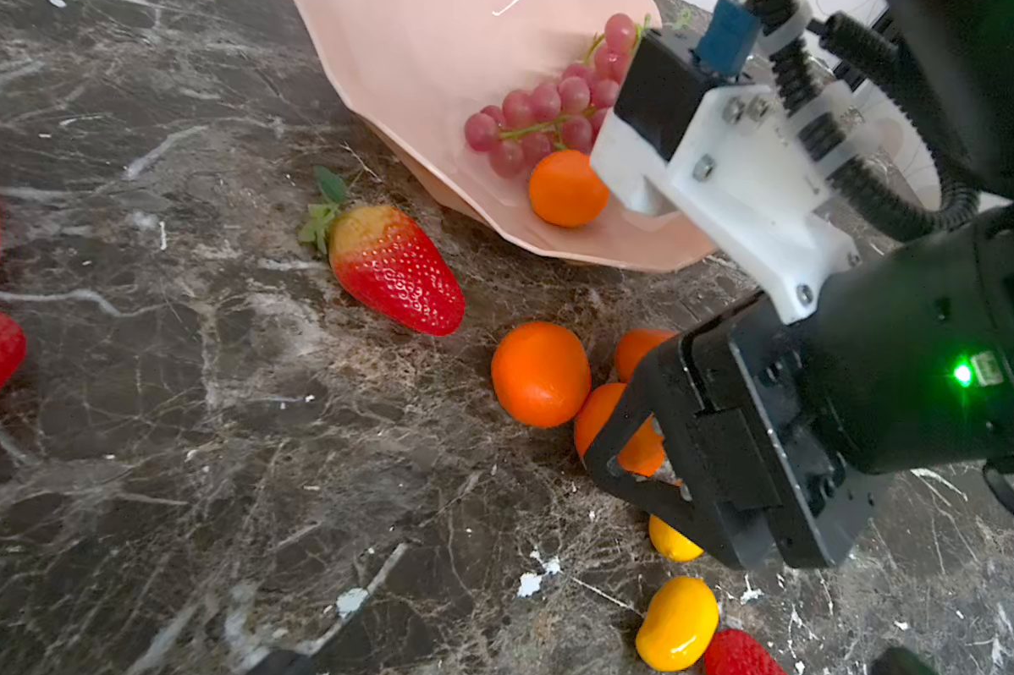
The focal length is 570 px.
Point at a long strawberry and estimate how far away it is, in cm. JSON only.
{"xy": [387, 261], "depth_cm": 22.3}
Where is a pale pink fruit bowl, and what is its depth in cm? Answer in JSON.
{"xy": [443, 14], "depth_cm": 32.8}
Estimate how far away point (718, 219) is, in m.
0.167
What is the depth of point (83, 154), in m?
0.214
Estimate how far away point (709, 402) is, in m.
0.159
